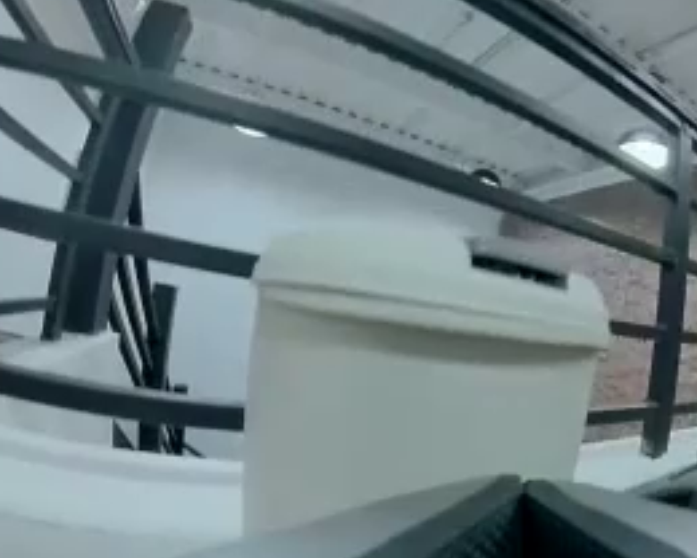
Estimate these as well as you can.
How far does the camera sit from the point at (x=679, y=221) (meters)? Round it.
About 0.85 meters from the camera.
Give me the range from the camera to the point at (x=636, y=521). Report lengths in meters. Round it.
Somewhere near 0.06 meters.
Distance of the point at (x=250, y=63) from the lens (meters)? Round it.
It's roughly 5.51 meters from the lens.
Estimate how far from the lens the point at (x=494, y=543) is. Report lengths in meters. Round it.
Maybe 0.08 meters.
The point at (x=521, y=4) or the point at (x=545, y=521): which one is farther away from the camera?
I think the point at (x=521, y=4).
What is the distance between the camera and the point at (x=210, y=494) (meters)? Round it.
Approximately 0.57 meters.
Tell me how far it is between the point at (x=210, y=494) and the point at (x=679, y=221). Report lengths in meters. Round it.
Roughly 1.23 meters in a straight line.
